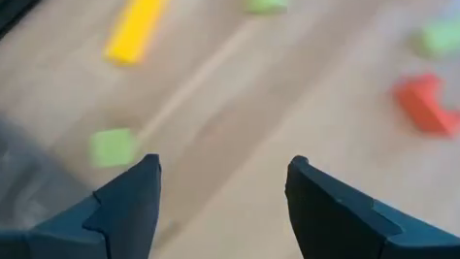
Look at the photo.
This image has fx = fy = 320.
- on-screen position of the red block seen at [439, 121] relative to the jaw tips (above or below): above
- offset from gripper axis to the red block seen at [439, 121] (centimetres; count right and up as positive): [23, -5]
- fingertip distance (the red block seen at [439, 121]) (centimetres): 30
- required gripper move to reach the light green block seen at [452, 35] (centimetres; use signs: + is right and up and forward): [28, 2, 26]
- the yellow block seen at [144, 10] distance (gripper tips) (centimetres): 22
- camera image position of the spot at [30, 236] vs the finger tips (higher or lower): lower
